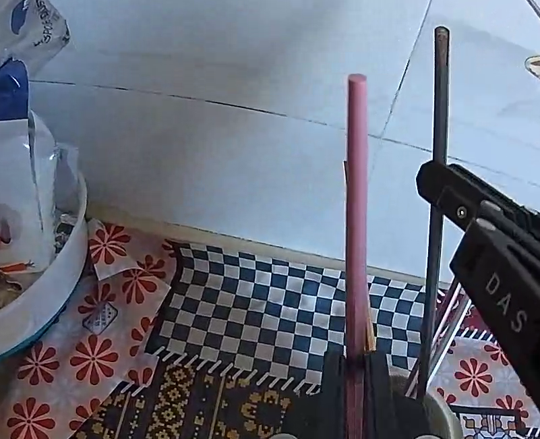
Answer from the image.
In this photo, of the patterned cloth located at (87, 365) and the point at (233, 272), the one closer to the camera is the patterned cloth located at (87, 365).
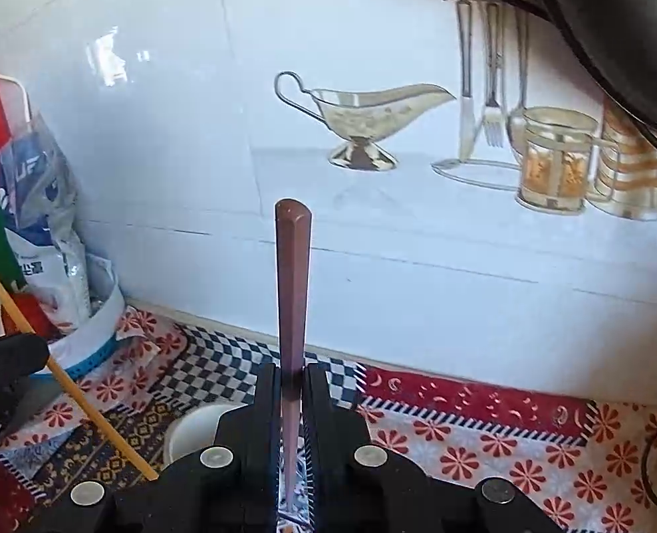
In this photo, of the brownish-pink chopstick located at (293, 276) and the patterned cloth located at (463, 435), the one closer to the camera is the brownish-pink chopstick.
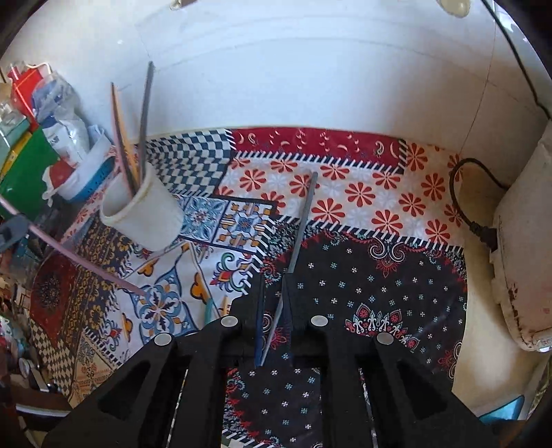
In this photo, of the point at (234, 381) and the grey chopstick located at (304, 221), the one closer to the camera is the point at (234, 381).
